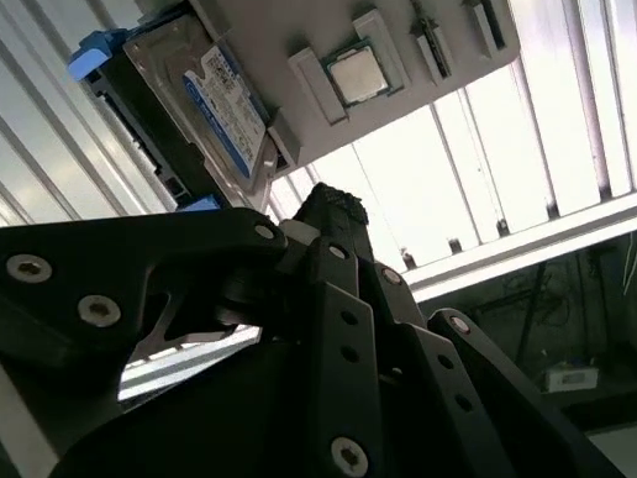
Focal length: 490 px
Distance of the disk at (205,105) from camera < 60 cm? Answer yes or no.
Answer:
Yes.
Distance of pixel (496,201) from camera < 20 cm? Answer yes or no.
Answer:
No.
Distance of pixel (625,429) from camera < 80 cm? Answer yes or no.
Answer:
No.
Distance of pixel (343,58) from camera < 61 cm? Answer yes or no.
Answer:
Yes.
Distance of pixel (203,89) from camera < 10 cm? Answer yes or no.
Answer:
No.
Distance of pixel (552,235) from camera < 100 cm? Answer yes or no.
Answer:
Yes.
